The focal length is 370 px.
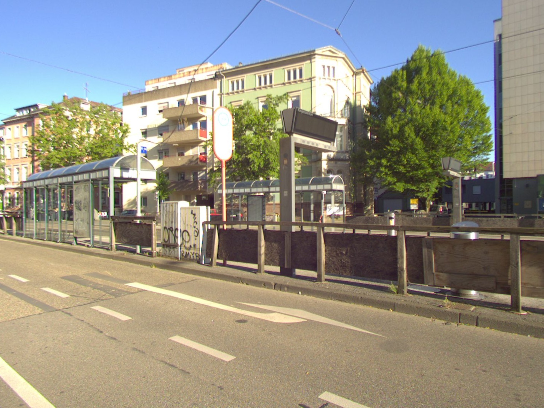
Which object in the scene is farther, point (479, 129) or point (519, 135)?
point (519, 135)

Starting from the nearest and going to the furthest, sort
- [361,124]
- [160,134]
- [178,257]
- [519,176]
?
[178,257] → [519,176] → [361,124] → [160,134]

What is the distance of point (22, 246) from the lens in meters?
14.6

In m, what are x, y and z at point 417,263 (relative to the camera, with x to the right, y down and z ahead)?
(2.14, 0.85, 5.49)

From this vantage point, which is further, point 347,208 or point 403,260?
point 347,208

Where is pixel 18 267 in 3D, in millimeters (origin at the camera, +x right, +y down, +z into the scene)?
(-6419, 1555, 9194)

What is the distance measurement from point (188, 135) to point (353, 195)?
1924 centimetres

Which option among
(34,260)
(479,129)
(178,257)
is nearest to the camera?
(178,257)

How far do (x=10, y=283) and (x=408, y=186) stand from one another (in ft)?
94.4

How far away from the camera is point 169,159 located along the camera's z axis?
41.7 m

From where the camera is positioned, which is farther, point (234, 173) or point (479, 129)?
point (234, 173)

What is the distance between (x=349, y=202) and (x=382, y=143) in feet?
21.0

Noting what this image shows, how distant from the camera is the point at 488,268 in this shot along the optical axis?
4898 mm

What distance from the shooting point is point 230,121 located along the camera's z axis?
8.48 m

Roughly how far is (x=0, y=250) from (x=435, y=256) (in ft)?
47.4

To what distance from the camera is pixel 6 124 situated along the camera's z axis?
193ft

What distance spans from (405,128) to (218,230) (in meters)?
26.3

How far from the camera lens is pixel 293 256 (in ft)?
22.8

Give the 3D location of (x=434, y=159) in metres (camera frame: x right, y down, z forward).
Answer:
(13.22, -3.51, 30.35)

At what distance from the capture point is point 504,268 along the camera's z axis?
4.79 metres

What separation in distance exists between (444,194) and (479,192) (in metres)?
5.63

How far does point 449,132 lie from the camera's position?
30070 mm

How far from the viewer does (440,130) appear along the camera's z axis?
27935 millimetres
